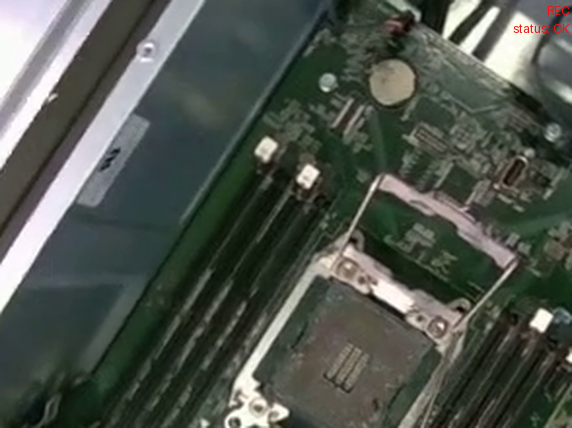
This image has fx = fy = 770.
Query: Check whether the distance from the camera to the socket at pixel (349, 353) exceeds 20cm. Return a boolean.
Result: True
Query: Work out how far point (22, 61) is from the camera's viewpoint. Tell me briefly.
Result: The depth is 39cm.
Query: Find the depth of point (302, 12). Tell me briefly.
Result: I'd estimate 32cm.
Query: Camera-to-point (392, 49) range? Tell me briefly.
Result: It's about 34cm away.
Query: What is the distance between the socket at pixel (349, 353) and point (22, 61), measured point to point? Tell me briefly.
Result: Straight line: 21cm.
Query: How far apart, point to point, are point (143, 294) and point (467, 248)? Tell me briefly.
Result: About 14cm.
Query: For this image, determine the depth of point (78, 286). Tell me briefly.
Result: Looks like 28cm.
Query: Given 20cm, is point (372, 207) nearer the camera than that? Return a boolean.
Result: False
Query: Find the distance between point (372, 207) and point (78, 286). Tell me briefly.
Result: Around 13cm, point to point.
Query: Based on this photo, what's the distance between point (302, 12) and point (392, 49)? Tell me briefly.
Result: Approximately 5cm.
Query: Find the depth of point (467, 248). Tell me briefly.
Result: Maybe 33cm.
